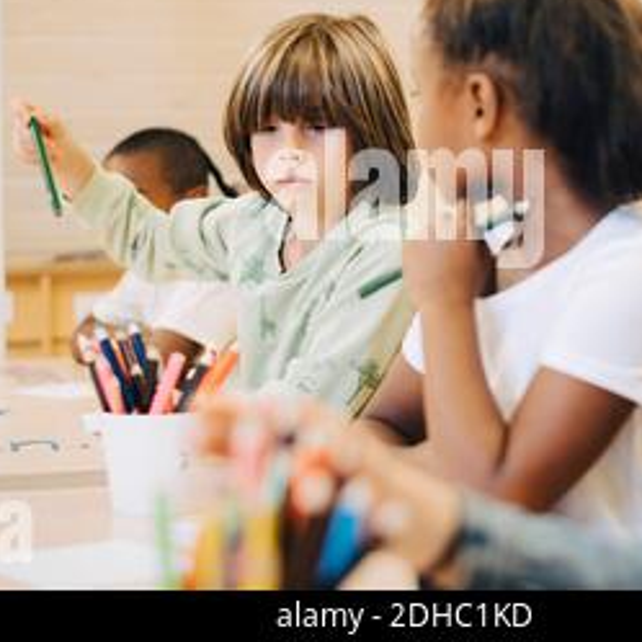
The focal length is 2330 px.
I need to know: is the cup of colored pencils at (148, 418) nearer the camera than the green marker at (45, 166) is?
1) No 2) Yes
2)
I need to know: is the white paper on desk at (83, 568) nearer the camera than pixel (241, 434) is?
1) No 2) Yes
1)
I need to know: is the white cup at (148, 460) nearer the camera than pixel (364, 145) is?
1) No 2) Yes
2)
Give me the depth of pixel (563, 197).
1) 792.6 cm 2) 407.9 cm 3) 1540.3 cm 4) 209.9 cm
4)
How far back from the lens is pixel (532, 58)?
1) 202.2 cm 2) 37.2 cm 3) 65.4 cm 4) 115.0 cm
1)
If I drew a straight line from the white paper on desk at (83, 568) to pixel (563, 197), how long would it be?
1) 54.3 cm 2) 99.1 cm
1)
